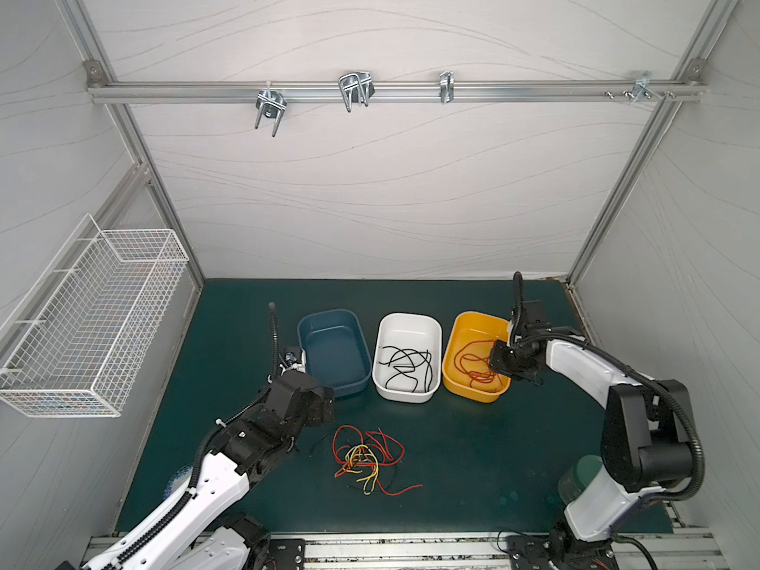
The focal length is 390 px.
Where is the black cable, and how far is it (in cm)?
(405, 361), 104.2 cm
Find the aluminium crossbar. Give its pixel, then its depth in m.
(375, 89), 0.795 m
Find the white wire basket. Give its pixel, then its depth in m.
(82, 338), 0.697 m
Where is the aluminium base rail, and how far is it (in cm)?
(536, 557), 74.6 cm
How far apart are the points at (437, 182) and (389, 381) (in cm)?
51.8
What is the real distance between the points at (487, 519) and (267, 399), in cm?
53.5
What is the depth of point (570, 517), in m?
0.658
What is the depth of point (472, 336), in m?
1.093
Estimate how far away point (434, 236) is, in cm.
115.7
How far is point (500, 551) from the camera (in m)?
0.755
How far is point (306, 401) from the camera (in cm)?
59.7
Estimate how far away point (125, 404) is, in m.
0.612
